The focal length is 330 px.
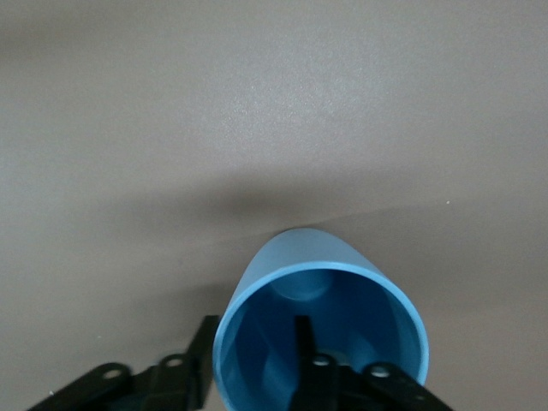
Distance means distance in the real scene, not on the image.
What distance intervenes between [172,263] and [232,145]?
87 millimetres

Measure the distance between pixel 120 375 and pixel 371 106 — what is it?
0.186 m

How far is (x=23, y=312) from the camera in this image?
0.225m

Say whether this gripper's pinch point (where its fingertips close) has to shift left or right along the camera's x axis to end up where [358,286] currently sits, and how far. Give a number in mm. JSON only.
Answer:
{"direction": "right", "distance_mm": 56}

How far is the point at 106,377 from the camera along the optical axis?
10.6 centimetres

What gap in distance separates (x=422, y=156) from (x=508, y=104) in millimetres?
60

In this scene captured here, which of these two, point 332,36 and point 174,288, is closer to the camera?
point 332,36

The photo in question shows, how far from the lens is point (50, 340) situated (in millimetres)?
229

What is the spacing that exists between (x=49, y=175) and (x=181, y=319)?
126mm

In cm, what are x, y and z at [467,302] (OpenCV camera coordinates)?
(13.1, 6.4, 22.6)

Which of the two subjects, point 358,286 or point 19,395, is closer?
point 358,286

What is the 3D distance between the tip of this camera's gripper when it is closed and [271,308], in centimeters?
3.9

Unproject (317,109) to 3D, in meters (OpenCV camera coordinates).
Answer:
(0.025, -0.061, 0.202)

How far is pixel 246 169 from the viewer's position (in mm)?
208

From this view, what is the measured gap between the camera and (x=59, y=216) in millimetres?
213

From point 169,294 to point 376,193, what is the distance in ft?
0.501

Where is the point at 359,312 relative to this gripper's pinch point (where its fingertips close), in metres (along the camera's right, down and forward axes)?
(0.054, -0.007, 0.012)

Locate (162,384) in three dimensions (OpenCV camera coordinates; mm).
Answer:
(-35, 54, 101)

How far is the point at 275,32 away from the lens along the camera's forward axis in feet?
0.636

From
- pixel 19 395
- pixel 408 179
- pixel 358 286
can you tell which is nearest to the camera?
pixel 358 286

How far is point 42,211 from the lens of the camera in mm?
213

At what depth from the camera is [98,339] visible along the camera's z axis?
23.0cm

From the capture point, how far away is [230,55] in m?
0.196

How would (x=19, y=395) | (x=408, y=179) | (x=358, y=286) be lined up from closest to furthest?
1. (x=358, y=286)
2. (x=408, y=179)
3. (x=19, y=395)

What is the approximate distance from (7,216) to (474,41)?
1.020 ft

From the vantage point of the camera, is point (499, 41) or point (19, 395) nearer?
point (499, 41)

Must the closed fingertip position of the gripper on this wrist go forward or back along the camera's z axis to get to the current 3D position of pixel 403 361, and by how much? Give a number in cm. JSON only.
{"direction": "back", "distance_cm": 3.2}
